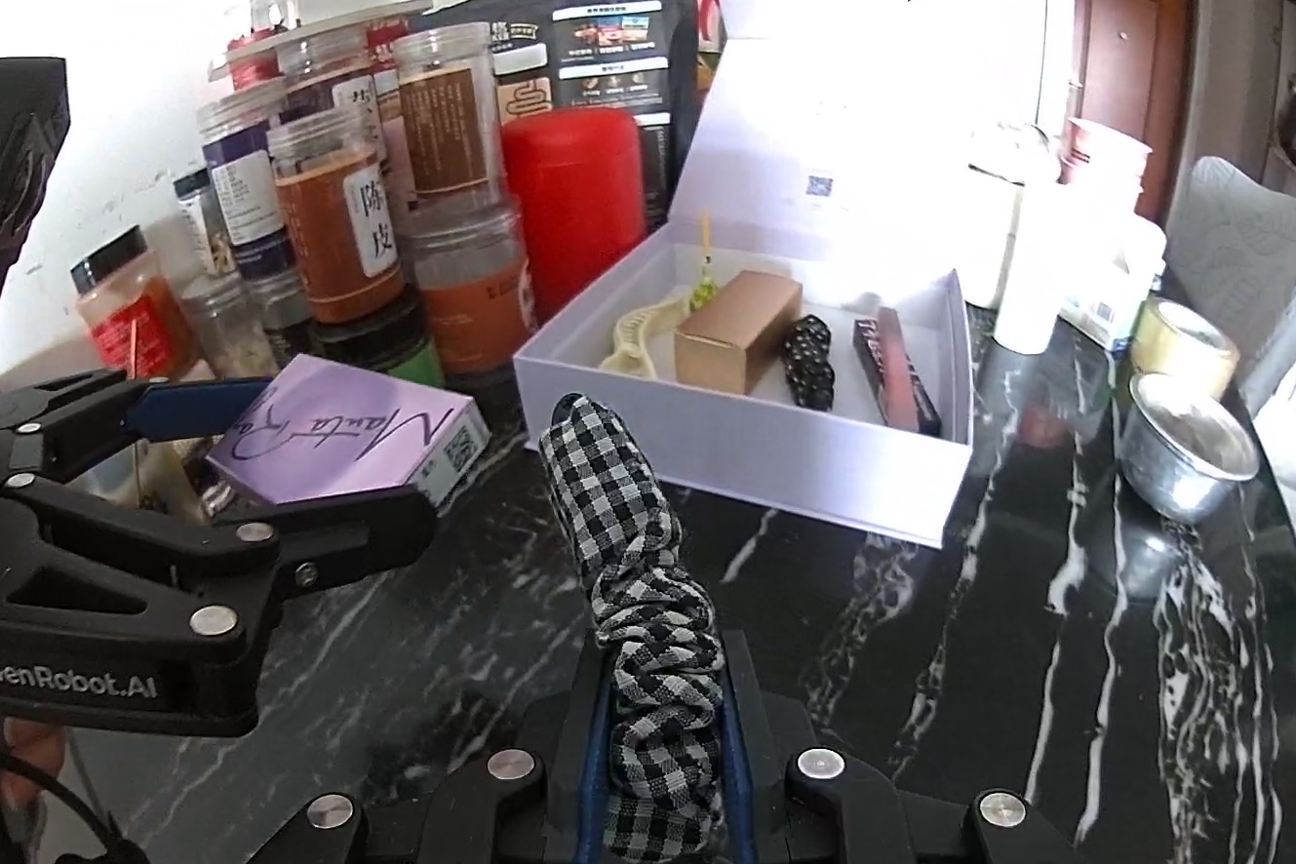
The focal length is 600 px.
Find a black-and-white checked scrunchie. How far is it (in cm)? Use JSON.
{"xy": [653, 613], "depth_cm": 10.2}
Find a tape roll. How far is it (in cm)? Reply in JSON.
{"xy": [1167, 335], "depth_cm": 34.8}
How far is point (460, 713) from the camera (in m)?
0.213
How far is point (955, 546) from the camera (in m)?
0.263
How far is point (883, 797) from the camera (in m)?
0.066
